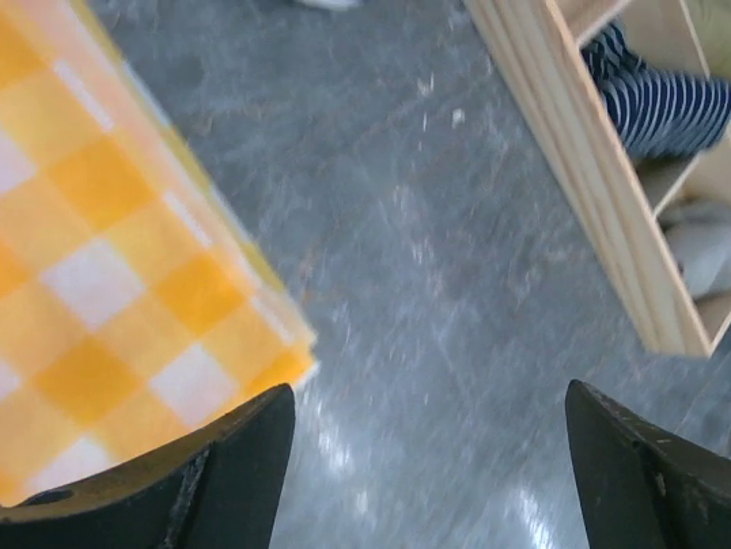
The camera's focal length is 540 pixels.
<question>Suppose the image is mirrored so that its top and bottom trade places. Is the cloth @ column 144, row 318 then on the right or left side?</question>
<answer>left</answer>
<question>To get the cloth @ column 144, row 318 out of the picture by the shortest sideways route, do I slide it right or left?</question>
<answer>left</answer>
